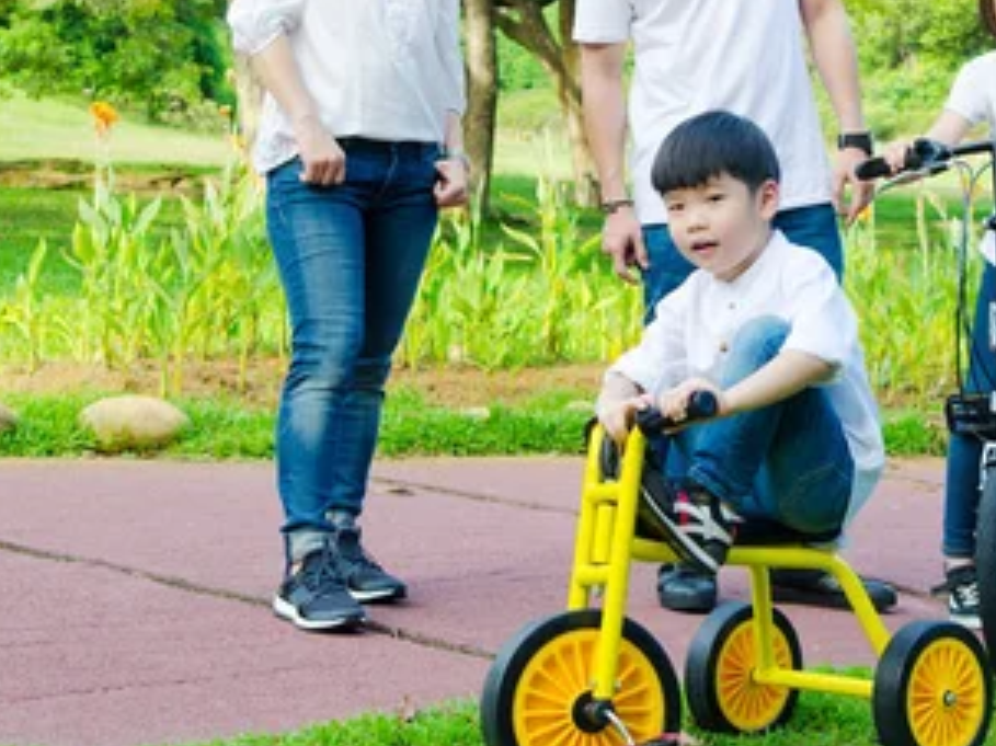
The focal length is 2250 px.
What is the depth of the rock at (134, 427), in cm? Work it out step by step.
Edges: (78, 422), (189, 422)
Physical size ≈ 34.0 cm
Size in the image = 189 − 78 = 111 px
Distance = focal length × physical size / size in the image = 2250 × 34.0 / 111 = 689.2 cm
